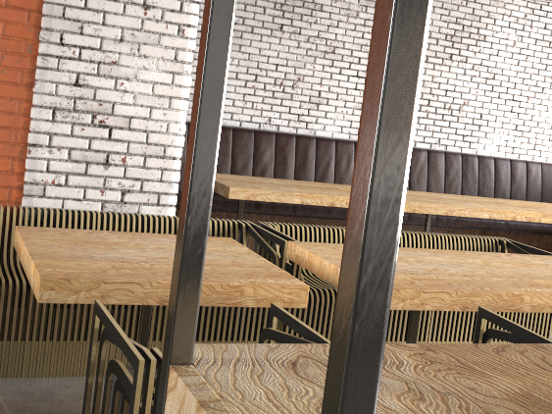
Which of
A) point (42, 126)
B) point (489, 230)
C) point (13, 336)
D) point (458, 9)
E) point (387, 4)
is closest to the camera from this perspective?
point (387, 4)

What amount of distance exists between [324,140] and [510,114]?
2.65 meters

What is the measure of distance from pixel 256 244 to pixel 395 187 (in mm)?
4464

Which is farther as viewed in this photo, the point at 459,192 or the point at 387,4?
the point at 459,192

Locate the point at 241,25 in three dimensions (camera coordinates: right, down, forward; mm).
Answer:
(-343, -1818, 8720)

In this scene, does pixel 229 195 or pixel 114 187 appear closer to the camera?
pixel 114 187

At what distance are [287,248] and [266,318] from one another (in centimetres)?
46

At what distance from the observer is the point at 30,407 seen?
3.91 metres

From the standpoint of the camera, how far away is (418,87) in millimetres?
777

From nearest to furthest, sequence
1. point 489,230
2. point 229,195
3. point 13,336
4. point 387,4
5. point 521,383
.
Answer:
point 387,4 → point 521,383 → point 13,336 → point 229,195 → point 489,230

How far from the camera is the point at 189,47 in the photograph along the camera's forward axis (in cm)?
496

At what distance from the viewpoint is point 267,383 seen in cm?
132

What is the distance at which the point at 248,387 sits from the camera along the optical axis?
1.29 m

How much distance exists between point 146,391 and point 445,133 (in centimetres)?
781

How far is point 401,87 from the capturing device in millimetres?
771

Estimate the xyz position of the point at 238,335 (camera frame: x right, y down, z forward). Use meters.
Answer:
(-0.19, 0.67, 4.64)

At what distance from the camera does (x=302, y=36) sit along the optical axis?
8.96 meters

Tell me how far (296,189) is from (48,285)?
4123 mm

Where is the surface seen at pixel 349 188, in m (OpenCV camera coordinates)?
(0.66, -0.16, 7.71)

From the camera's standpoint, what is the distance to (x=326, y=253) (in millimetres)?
4198

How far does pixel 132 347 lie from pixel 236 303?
2.81 ft

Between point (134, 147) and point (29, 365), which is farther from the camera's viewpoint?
point (134, 147)

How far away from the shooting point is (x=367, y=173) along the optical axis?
2.57 feet
